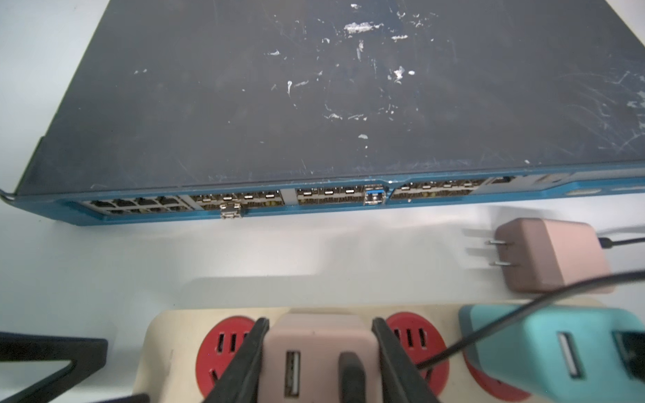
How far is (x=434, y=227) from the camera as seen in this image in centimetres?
17.5

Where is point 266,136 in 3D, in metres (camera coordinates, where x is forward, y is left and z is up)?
(0.153, 0.037, 0.040)

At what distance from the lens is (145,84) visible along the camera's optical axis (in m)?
0.169

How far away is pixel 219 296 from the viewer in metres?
0.157

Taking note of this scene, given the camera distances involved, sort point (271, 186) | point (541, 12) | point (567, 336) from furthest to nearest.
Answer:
1. point (541, 12)
2. point (271, 186)
3. point (567, 336)

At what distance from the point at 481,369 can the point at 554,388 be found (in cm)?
3.6

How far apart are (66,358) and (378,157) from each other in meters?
0.201

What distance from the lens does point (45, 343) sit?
116 millimetres

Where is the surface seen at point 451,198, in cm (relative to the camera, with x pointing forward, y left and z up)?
(17.7, -9.6, 0.3)

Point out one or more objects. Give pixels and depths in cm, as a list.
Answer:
- pink adapter [318, 352]: 7.7 cm

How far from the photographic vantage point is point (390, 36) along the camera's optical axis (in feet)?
0.620

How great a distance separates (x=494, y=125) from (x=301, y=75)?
0.450 ft

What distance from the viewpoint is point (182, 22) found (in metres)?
0.196

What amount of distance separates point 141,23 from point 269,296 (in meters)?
0.238

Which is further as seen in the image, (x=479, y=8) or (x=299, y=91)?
(x=479, y=8)

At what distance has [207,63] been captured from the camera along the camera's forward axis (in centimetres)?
17.8

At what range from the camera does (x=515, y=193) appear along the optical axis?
0.179 m
